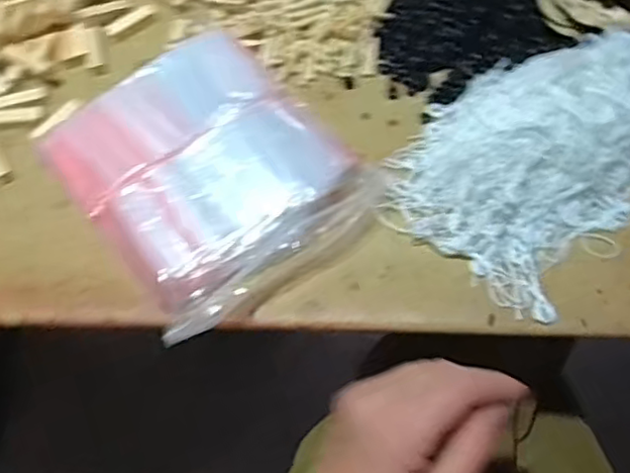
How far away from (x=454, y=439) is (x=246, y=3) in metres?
0.372

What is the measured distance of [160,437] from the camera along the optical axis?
1122 millimetres

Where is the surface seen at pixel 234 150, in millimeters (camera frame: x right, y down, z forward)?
(-54, -59, 456)

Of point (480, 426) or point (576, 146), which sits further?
point (576, 146)

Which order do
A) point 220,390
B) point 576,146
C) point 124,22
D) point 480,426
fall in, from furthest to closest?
point 220,390 → point 124,22 → point 576,146 → point 480,426

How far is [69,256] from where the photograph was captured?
46.5 cm

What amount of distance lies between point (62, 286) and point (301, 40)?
252mm

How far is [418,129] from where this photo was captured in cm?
48.3

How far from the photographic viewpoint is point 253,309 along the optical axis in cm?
43.5

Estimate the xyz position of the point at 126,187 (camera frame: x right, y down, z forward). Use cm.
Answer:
(-12.2, -3.2, 44.6)

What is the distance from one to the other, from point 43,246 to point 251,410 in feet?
2.119

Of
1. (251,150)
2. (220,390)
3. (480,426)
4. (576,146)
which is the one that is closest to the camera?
(480,426)

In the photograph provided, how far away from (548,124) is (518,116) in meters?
0.023

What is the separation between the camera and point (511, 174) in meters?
0.413

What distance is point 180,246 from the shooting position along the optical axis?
424 mm

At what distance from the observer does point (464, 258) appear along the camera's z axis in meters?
0.432

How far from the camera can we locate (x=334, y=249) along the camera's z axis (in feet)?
1.456

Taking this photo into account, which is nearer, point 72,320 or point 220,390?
point 72,320

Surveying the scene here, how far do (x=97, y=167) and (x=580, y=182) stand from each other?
324 millimetres

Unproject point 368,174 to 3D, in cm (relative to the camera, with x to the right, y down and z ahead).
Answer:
(3.8, -4.4, 46.2)

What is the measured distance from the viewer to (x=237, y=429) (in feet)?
3.504

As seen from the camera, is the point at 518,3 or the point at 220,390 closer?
the point at 518,3

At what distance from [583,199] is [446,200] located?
94mm
